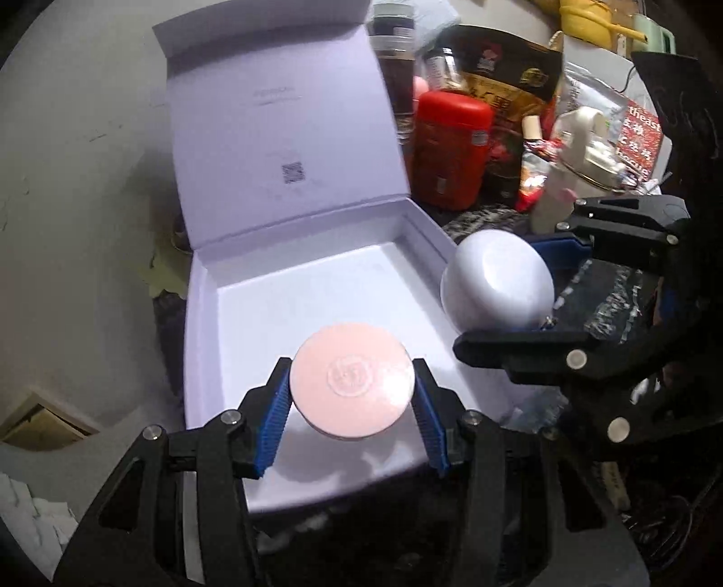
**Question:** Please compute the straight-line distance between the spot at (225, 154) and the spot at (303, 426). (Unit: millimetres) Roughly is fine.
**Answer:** around 241 mm

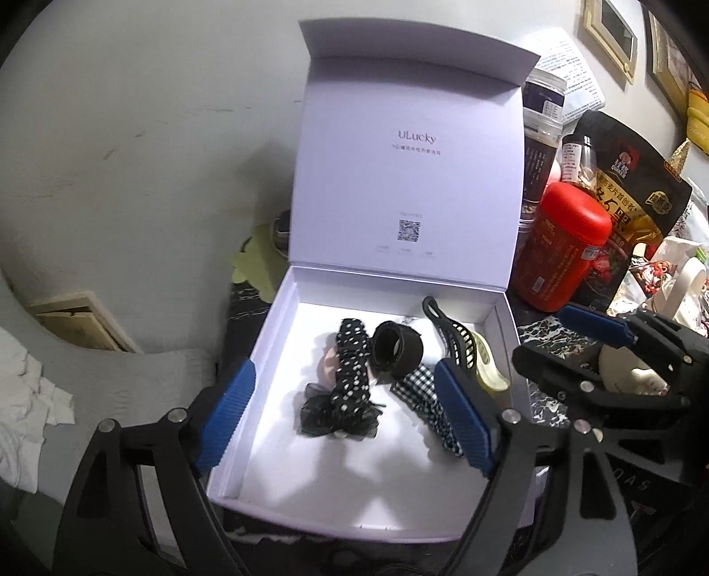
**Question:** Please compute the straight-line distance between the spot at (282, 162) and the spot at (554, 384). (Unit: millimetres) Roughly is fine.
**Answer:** around 380 mm

